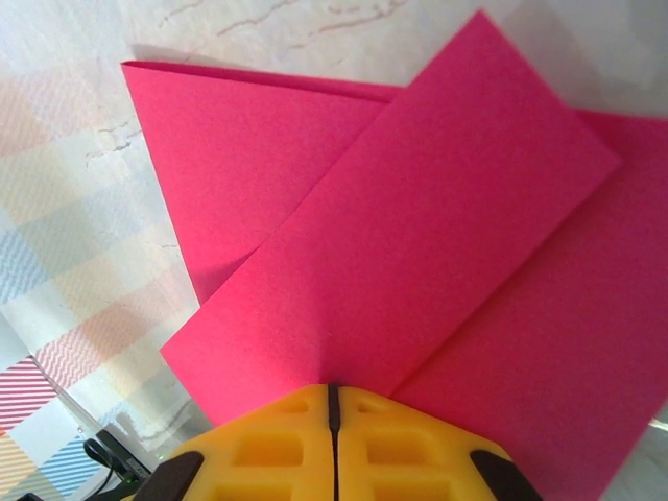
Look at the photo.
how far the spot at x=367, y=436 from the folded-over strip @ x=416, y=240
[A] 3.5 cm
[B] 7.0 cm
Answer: A
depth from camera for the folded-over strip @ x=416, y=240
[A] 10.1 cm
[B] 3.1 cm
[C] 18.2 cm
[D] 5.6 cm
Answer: D
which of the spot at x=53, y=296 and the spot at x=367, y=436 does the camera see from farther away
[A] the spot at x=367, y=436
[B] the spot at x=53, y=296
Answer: B
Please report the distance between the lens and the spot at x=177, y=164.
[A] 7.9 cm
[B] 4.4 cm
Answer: A
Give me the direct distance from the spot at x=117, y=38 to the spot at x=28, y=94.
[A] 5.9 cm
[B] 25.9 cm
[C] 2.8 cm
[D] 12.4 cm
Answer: A
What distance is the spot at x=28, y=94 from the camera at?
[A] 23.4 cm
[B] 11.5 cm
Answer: B
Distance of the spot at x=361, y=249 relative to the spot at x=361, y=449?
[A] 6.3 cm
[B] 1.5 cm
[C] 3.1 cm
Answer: C
